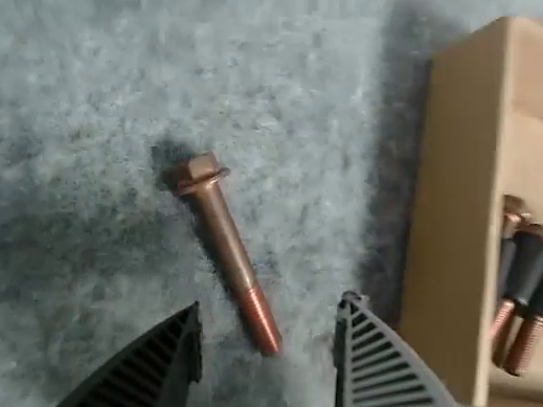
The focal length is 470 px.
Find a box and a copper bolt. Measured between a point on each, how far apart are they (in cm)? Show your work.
Box: pixel (492, 145), depth: about 17.5 cm
Copper bolt: pixel (199, 177), depth: about 14.9 cm
Gap across the image: about 10.8 cm
Depth gap = 17.5 - 14.9 = 2.6 cm
Straight-line distance = sqrt(gap across the image^2 + depth gap^2) = sqrt(10.8^2 + 2.6^2) = 11.1 cm
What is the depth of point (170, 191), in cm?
15.8
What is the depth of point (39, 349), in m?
0.14
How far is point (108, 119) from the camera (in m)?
0.15
